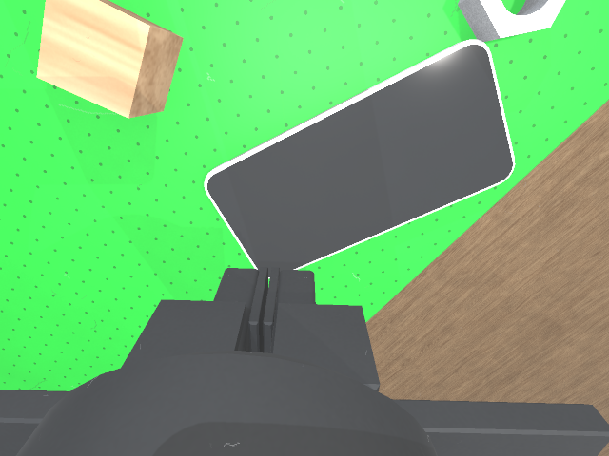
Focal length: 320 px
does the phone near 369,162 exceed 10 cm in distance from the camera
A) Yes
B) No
A
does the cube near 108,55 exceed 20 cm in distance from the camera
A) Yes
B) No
B
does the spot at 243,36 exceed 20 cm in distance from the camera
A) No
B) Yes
A
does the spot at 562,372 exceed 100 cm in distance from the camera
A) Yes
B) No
A
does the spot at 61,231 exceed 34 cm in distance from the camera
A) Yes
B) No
B
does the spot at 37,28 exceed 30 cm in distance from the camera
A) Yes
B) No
B
